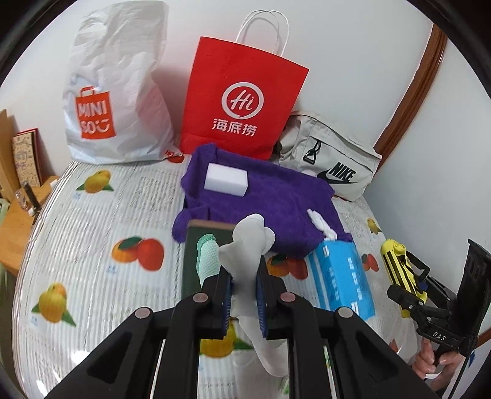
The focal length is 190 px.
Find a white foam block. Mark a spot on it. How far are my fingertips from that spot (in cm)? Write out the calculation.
Where the fingertips would meet: at (242, 262), depth ≈ 13.1 cm
White foam block: at (222, 179), depth ≈ 34.9 cm
Ahead = object depth - fingertip depth = 34.9 - 13.1 = 21.8 cm
Right of the fingertips ≈ -3.7 cm
Down from the fingertips ≈ -9.9 cm
Distance = √(ahead² + right² + down²) = √(21.8² + (-3.7)² + (-9.9)²) = 24.2 cm
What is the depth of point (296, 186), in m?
0.46
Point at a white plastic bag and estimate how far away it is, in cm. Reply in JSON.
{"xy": [115, 108], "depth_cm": 21.5}
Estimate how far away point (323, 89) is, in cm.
42.9
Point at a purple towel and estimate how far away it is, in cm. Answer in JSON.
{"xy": [278, 193], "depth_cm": 42.2}
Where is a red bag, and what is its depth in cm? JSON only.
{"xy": [242, 90], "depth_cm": 31.6}
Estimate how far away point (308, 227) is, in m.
0.38
